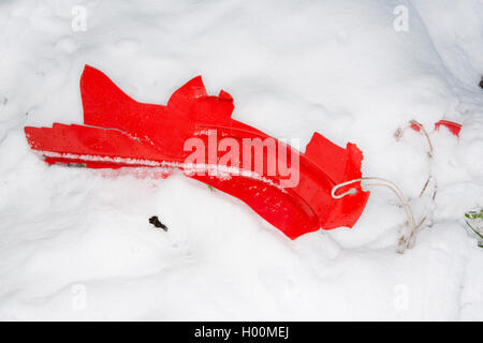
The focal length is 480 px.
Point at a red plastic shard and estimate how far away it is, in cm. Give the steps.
Pixel: (208, 152)
Opposite edges: (28, 127), (366, 197)
Size in pixels = √((366 - 28)² + (197 - 127)²) = 345 px
Physical size ≈ 45.9 cm
Distance = focal length × physical size / size in pixels = 480 × 45.9 / 345 = 63.9 cm
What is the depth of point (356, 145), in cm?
63.4
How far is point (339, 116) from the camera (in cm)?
63.4
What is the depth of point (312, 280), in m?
0.59
